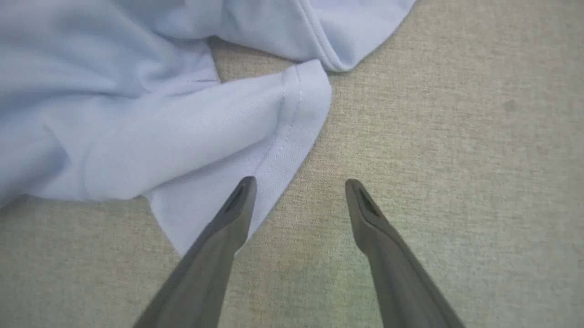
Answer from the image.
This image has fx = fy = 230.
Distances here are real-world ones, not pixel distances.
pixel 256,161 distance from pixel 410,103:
8.4 centimeters
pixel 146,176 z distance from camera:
9.8 centimeters
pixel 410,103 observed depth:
11.5 centimeters
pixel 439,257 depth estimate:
10.5 centimeters
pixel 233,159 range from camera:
11.3 centimeters
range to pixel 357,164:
11.2 centimeters
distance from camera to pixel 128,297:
11.2 centimeters
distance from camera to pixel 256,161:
11.3 centimeters
